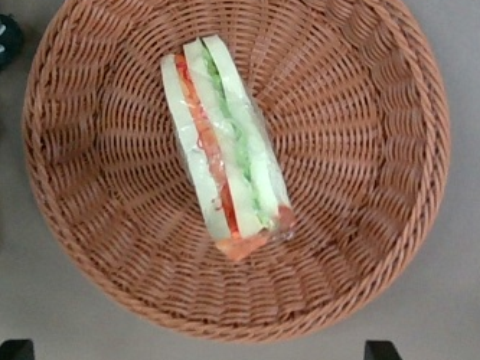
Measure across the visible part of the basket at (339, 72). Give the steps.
Actual size ≈ 28.8 cm
Opposite edges: (23, 131), (449, 131)
Size in the image = 449 − 23 = 426 px
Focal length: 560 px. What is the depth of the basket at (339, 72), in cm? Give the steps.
Depth = focal length × actual size ÷ size in the image = 560 × 28.8 ÷ 426 = 37.9 cm
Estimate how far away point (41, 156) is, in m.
0.40
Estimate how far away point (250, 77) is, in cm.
39.8
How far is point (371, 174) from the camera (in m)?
0.42
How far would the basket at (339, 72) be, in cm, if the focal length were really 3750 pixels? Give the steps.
Depth = focal length × actual size ÷ size in the image = 3750 × 28.8 ÷ 426 = 253.5 cm
